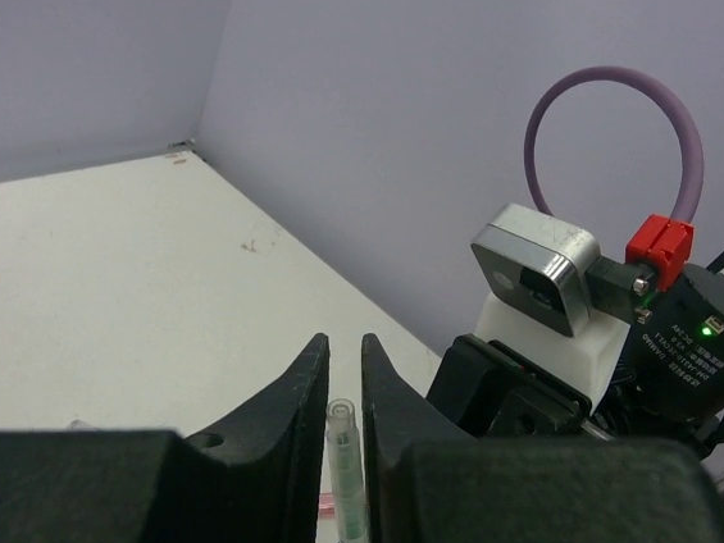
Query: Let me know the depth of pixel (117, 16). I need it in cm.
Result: 71 centimetres
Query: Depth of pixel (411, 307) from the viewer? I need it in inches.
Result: 34 inches
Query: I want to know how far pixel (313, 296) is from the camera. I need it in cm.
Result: 78 centimetres
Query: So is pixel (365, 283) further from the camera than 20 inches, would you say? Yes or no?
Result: Yes
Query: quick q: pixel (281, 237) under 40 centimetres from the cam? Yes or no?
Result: No
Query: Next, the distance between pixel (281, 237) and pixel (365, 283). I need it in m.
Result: 0.17 metres
